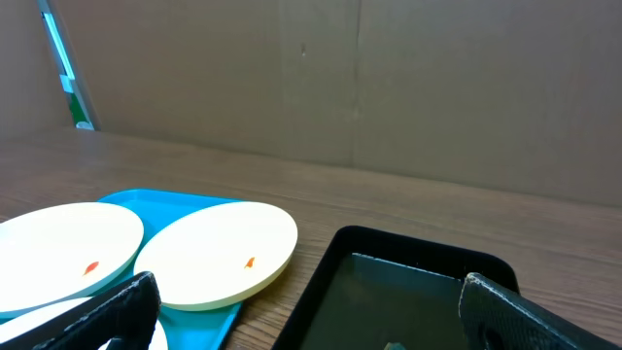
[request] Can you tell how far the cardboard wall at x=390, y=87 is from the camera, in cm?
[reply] The depth is 56.0 cm.
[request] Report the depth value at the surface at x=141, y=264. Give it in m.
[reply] 0.343 m.
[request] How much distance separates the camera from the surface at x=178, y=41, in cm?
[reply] Somewhere near 68.0 cm.
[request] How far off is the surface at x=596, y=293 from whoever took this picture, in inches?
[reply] That's 13.4 in.
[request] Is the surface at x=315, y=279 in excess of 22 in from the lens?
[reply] nope
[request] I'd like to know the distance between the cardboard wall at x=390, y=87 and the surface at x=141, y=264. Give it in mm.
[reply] approx 468 mm
